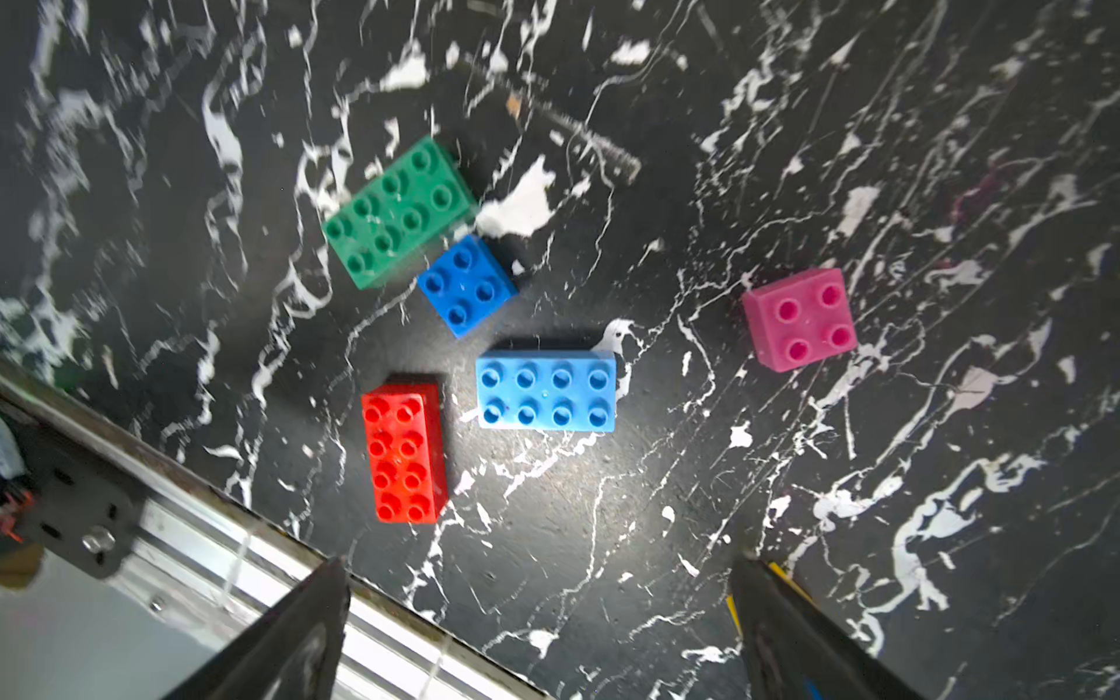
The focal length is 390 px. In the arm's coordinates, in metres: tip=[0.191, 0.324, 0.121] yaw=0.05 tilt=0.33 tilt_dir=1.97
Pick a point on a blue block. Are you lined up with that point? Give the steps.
Blue block: at (542, 389)
Going straight down, the gripper lands at: (572, 427)
Offset right in the image ~ -0.013 m
Offset up in the image ~ 0.023 m
Image right, in the arm's axes = (cos(yaw), sin(yaw)) = (cos(0.05), sin(0.05)) = (0.999, 0.050)
Image up, in the arm's axes = (-sin(yaw), cos(yaw)) = (-0.050, 0.999)
Move = offset right * image right + offset up * image up = -0.013 * (0.999, 0.050) + 0.023 * (-0.050, 0.999) = (-0.014, 0.022) m
Target = tip + move = (0.191, 0.324) + (-0.014, 0.022) = (0.177, 0.346) m
Length of the move = sqrt((-0.014)**2 + 0.022**2) = 0.026 m
Lined up (within 0.02 m)? 0.026 >= 0.02, so no
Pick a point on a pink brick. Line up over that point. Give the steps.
Pink brick: at (799, 314)
Going straight down, the gripper lands at: (572, 427)
Offset right in the image ~ 0.092 m
Offset up in the image ~ 0.055 m
Image right, in the arm's axes = (cos(yaw), sin(yaw)) = (cos(0.05), sin(0.05)) = (0.999, 0.050)
Image up, in the arm's axes = (-sin(yaw), cos(yaw)) = (-0.050, 0.999)
Move = offset right * image right + offset up * image up = 0.092 * (0.999, 0.050) + 0.055 * (-0.050, 0.999) = (0.089, 0.060) m
Target = tip + move = (0.191, 0.324) + (0.089, 0.060) = (0.280, 0.384) m
Length of the move = sqrt(0.089**2 + 0.060**2) = 0.107 m
Lined up before the move (within 0.02 m)? 0.107 >= 0.02, so no
